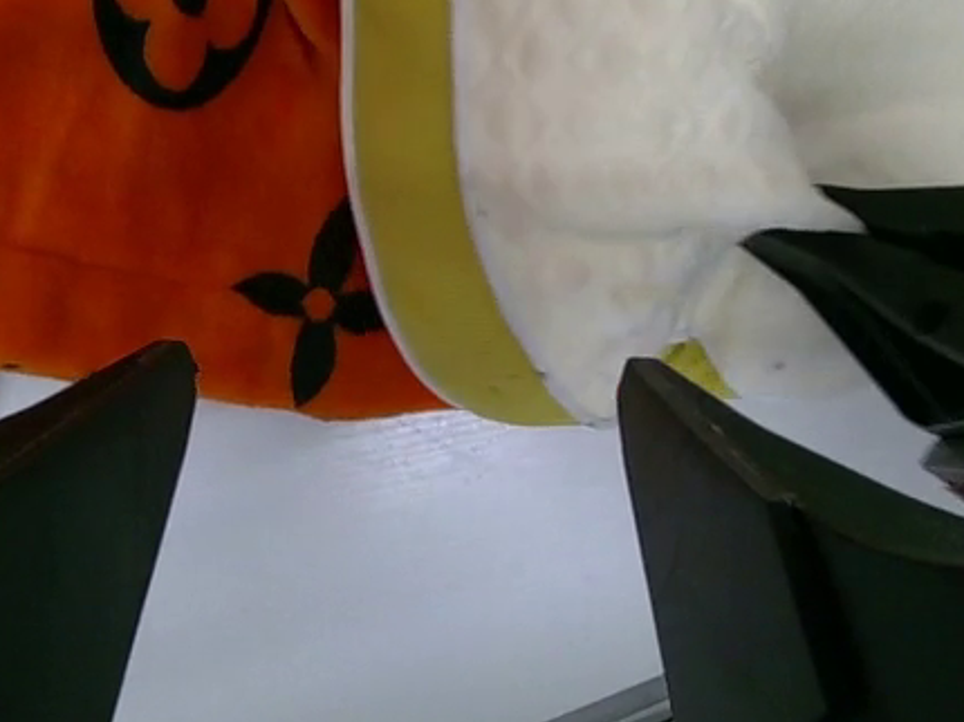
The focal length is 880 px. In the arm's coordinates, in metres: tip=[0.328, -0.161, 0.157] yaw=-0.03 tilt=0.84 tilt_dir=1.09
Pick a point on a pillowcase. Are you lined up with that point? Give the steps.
Pillowcase: at (59, 63)
Spot straight below the gripper: (233, 269)
Offset right in the picture ≈ -0.047 m
Offset up in the picture ≈ 0.058 m
Picture right, in the arm's axes = (cos(yaw), sin(yaw)) = (cos(-0.03), sin(-0.03)) = (1.000, -0.030)
Picture up, in the arm's axes = (-sin(yaw), cos(yaw)) = (0.030, 1.000)
Move = offset right × picture right + offset up × picture up = -0.047 × (1.000, -0.030) + 0.058 × (0.030, 1.000) = (-0.045, 0.059) m
Goal = tip + move = (0.328, -0.161) + (-0.045, 0.059) = (0.283, -0.102) m
Length of the move = √((-0.045)² + 0.059²) = 0.074 m
Lined up (within 0.02 m)? 0.074 ≥ 0.02, so no
